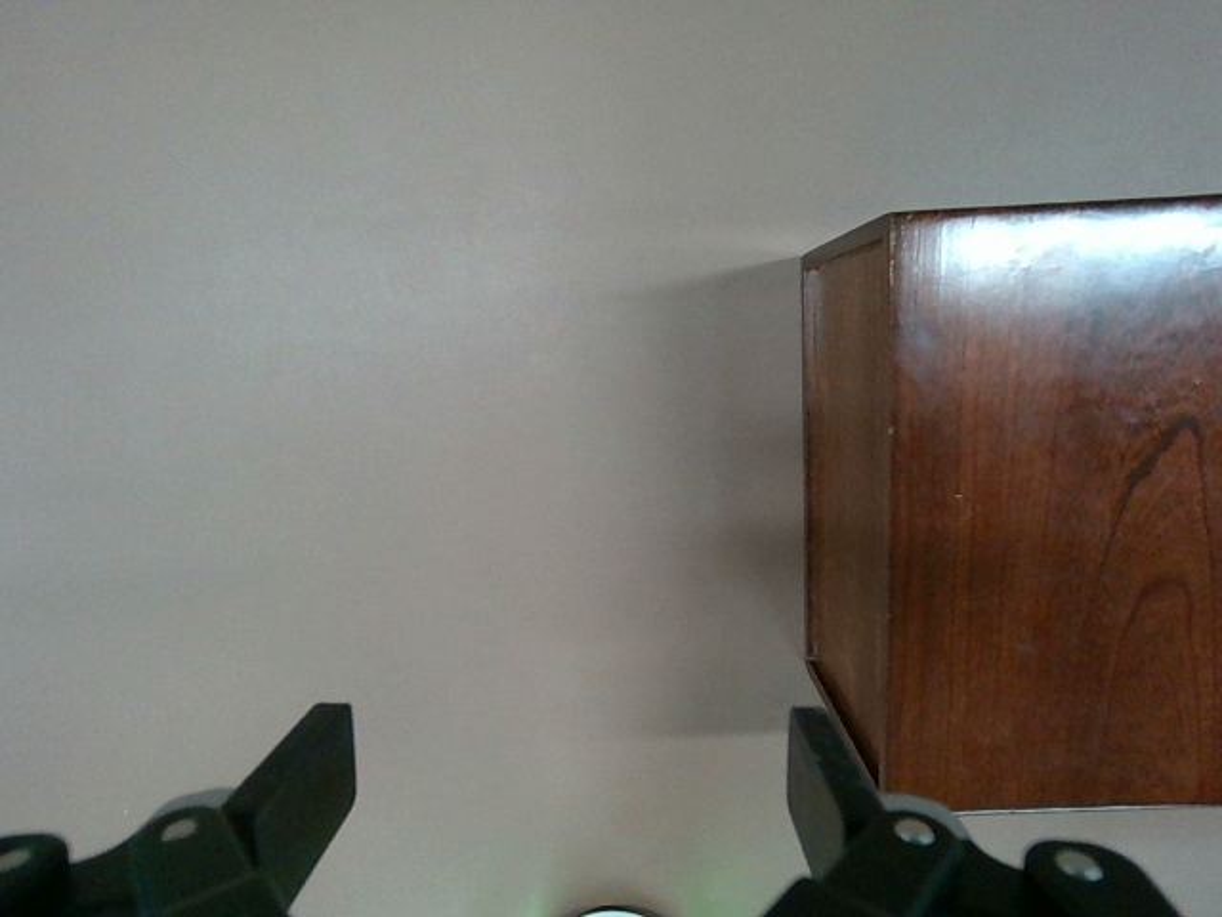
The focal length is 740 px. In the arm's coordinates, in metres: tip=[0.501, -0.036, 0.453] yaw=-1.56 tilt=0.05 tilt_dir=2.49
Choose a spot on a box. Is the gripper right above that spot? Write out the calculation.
Box: pixel (1032, 497)
Spot straight below the gripper: (623, 470)
Offset right in the picture ≈ 0.228 m
Offset up in the picture ≈ 0.011 m (as if seen from straight overhead; perspective puts the point's pixel below the landing spot)
Picture right, in the arm's axes = (cos(yaw), sin(yaw)) = (cos(-1.56), sin(-1.56)) = (0.011, -1.000)
Picture up, in the arm's axes = (-sin(yaw), cos(yaw)) = (1.000, 0.011)
Move = offset right * picture right + offset up * picture up = 0.228 * (0.011, -1.000) + 0.011 * (1.000, 0.011) = (0.014, -0.228) m
Goal = tip + move = (0.501, -0.036) + (0.014, -0.228) = (0.515, -0.264) m
Length of the move = sqrt(0.014^2 + (-0.228)^2) = 0.228 m
Lined up (within 0.02 m)? 0.228 >= 0.02, so no
